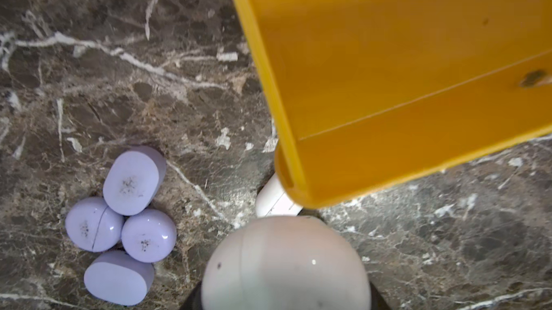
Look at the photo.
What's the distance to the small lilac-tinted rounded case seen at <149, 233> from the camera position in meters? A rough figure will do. 0.25 metres
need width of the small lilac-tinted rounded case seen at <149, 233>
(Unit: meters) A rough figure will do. 0.05 metres
